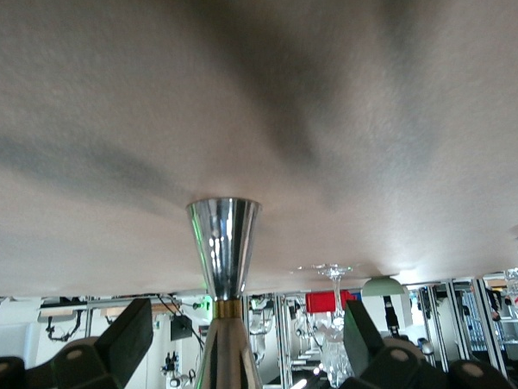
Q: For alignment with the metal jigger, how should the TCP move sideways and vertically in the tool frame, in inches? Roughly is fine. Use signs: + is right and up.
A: (0, 2)
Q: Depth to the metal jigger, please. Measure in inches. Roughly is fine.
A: 7
